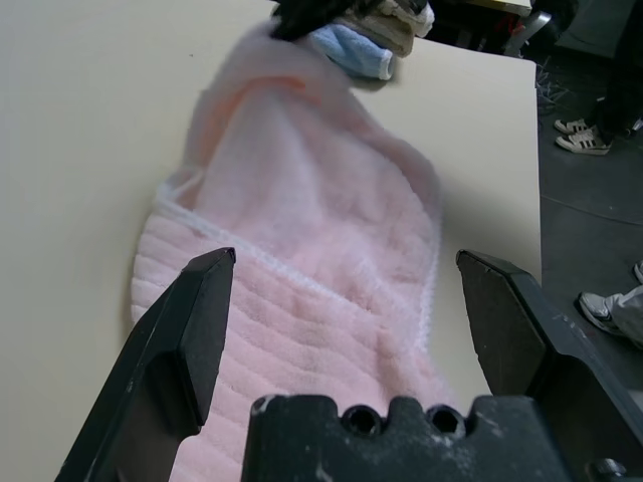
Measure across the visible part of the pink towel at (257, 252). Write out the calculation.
True span ~ 20.5 cm
Opposite edges: (136, 258), (438, 244)
Apparent span = sqrt((438 - 136)**2 + (258 - 244)**2) = 302 px
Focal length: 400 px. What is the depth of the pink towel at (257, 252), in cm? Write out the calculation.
Depth = focal length * true span / apparent span = 400 * 20.5 / 302 = 27.2 cm
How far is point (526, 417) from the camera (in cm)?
6.0
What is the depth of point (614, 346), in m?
1.167
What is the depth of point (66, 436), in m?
0.177
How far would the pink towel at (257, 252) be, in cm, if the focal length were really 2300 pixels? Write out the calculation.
Depth = focal length * true span / apparent span = 2300 * 20.5 / 302 = 156.1 cm
